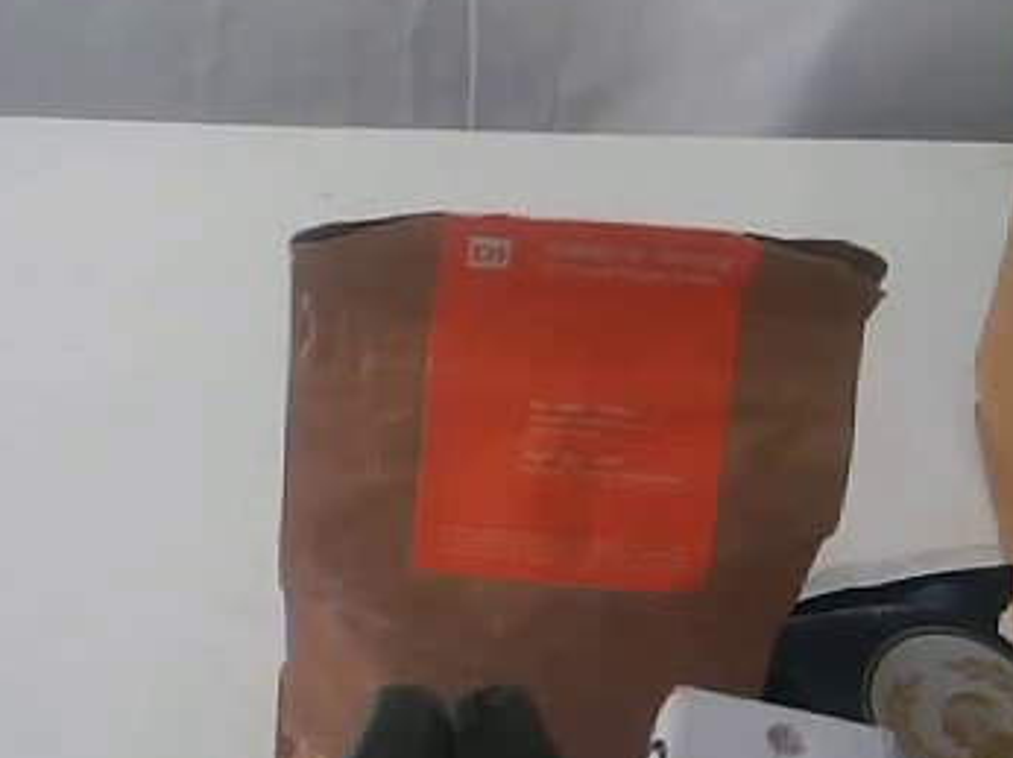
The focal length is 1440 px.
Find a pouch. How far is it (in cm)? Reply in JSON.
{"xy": [569, 507], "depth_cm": 31.3}
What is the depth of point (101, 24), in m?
0.773
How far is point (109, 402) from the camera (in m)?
0.531
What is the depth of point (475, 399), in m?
0.306
